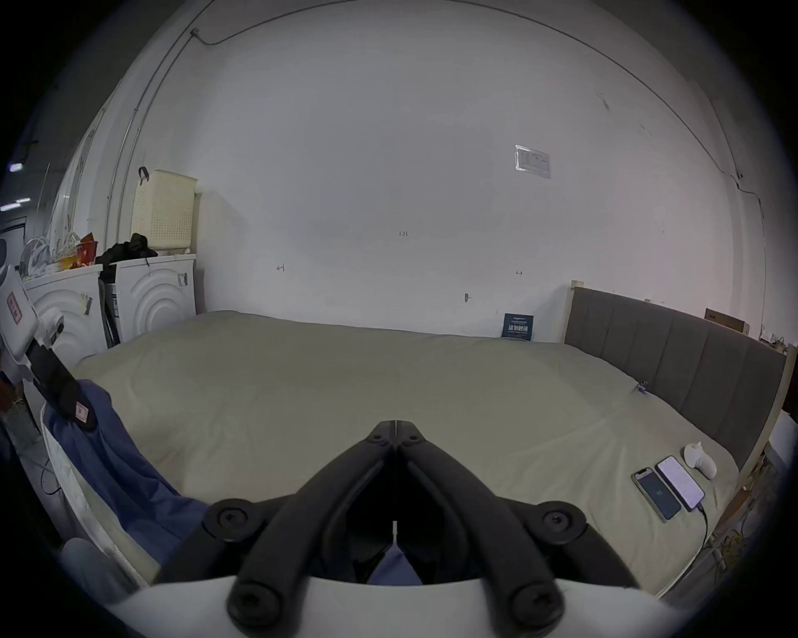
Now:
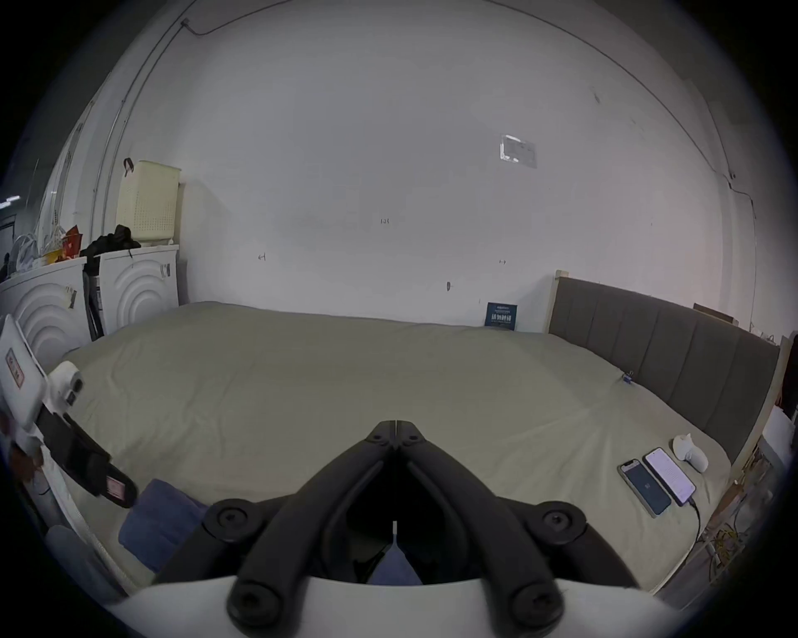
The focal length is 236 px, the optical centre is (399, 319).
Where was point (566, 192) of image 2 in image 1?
[579, 201]
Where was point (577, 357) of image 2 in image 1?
[593, 368]
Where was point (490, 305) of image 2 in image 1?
[507, 316]
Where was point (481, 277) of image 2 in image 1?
[497, 288]
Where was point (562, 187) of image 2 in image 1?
[576, 196]
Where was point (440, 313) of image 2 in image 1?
[458, 324]
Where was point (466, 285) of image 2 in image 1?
[483, 296]
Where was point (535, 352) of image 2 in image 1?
[551, 363]
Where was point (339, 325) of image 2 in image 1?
[359, 337]
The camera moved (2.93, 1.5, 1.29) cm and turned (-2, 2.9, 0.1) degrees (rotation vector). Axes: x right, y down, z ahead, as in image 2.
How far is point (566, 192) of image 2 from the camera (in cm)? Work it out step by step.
Same point in image 1: (579, 201)
Lens distortion: too large to triangulate
Depth by eye ≈ 98.2 cm
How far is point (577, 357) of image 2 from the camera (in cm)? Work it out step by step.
Same point in image 1: (593, 368)
Lens distortion: too large to triangulate
Depth by eye ≈ 69.1 cm
